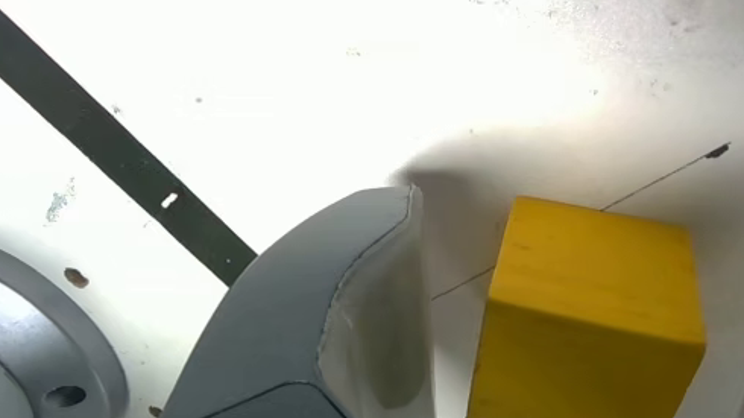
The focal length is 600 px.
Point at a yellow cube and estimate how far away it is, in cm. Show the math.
Position in the image: (592, 338)
Endpoints: (487, 308), (703, 347)
Apparent size = √((703 - 487)² + (347 - 308)²) = 219 px
Physical size ≈ 3.9 cm
Depth = focal length × physical size / apparent size = 600 × 3.9 / 219 = 10.7 cm
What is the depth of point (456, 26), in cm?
12.4
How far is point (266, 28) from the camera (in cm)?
13.5
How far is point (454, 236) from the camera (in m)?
0.154
